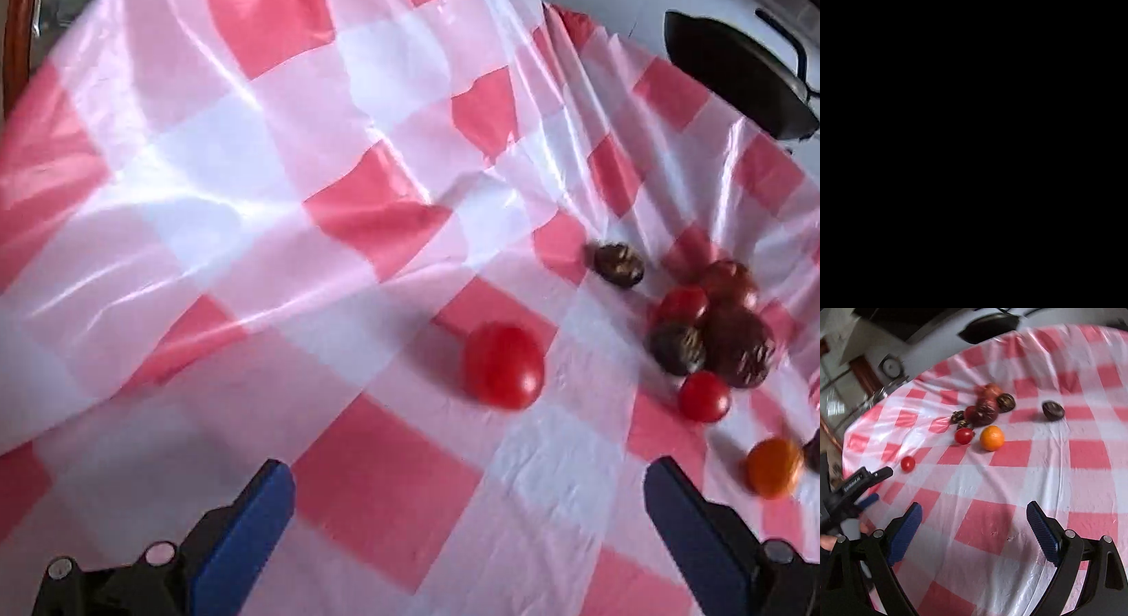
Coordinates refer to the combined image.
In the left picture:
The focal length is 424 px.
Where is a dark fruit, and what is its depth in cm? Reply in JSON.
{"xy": [618, 263], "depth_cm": 30.3}
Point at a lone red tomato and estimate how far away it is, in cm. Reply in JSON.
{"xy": [504, 365], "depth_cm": 16.9}
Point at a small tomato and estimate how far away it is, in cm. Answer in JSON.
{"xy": [703, 395], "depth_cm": 22.2}
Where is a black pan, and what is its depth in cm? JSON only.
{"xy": [740, 73], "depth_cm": 40.6}
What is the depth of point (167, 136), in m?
0.100
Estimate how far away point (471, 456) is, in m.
0.162
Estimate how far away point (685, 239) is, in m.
0.344
